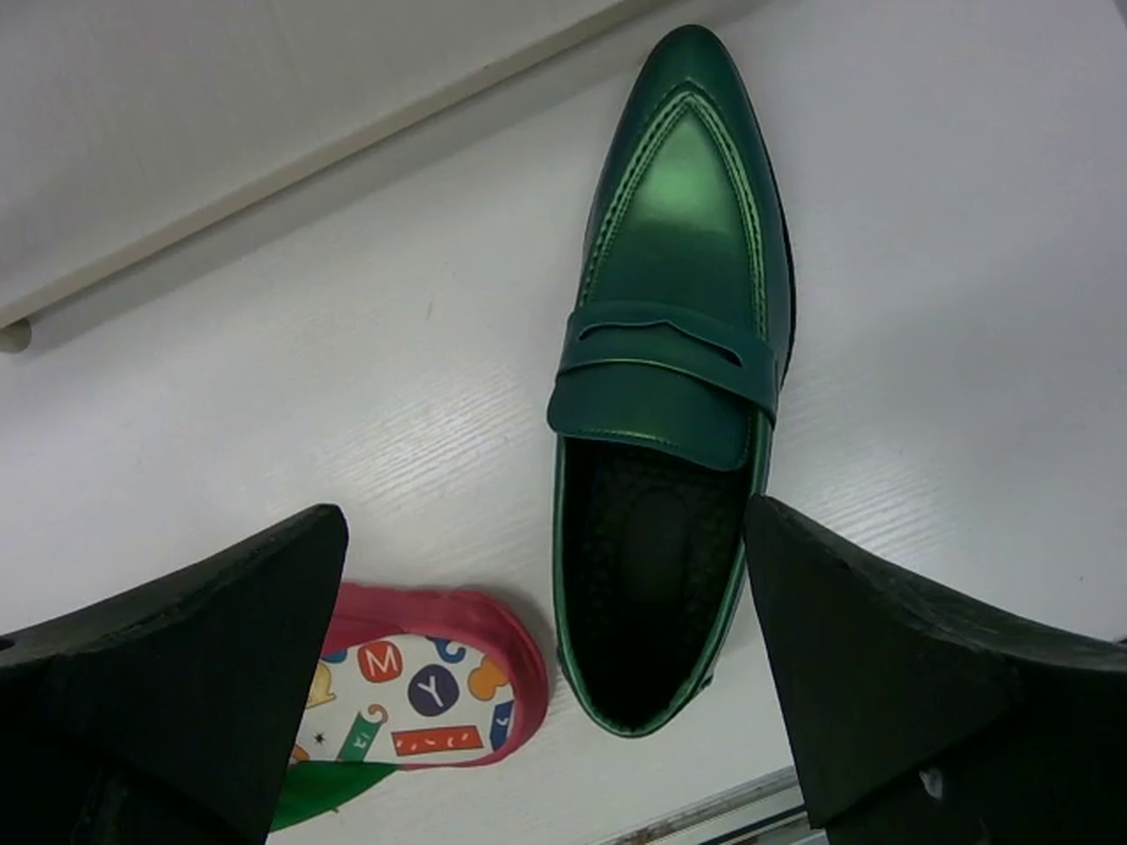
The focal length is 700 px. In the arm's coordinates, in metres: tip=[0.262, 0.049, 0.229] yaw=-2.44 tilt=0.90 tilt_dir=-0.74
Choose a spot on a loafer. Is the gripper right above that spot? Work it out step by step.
Loafer: pixel (678, 338)
Spot straight below the gripper: (615, 474)
Error right in the picture ≈ 0.030 m
Error up in the picture ≈ 0.056 m
Picture right, in the arm's axes = (cos(yaw), sin(yaw)) = (cos(-2.44), sin(-2.44)) = (-0.764, -0.645)
Picture up, in the arm's axes = (-sin(yaw), cos(yaw)) = (0.645, -0.764)
Move = error right · picture right + error up · picture up = 0.030 · (-0.764, -0.645) + 0.056 · (0.645, -0.764) = (0.013, -0.062) m
New position = tip + move = (0.262, 0.049) + (0.013, -0.062) = (0.275, -0.013) m
Distance to move = √(0.013² + (-0.062)²) = 0.063 m
Lined up (within 0.02 m)? 0.063 ≥ 0.02, so no
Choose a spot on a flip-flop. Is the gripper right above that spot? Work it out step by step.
Flip-flop: pixel (428, 678)
Spot straight below the gripper: (615, 474)
Error right in the picture ≈ -0.090 m
Error up in the picture ≈ -0.097 m
Picture right, in the arm's axes = (cos(yaw), sin(yaw)) = (cos(-2.44), sin(-2.44)) = (-0.764, -0.645)
Picture up, in the arm's axes = (-sin(yaw), cos(yaw)) = (0.645, -0.764)
Move = error right · picture right + error up · picture up = -0.090 · (-0.764, -0.645) + (-0.097) · (0.645, -0.764) = (0.006, 0.132) m
New position = tip + move = (0.262, 0.049) + (0.006, 0.132) = (0.268, 0.181) m
Distance to move = √(0.006² + 0.132²) = 0.132 m
Lined up (within 0.02 m)? 0.132 ≥ 0.02, so no
